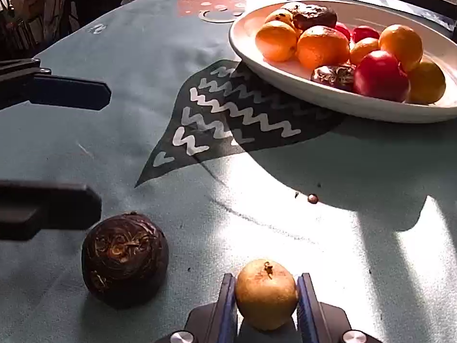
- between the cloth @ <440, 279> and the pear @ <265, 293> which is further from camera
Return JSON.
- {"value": "cloth"}
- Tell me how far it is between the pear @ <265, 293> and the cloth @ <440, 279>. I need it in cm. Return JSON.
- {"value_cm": 9.0}
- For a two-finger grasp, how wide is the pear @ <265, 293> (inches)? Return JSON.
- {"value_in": 0.9}
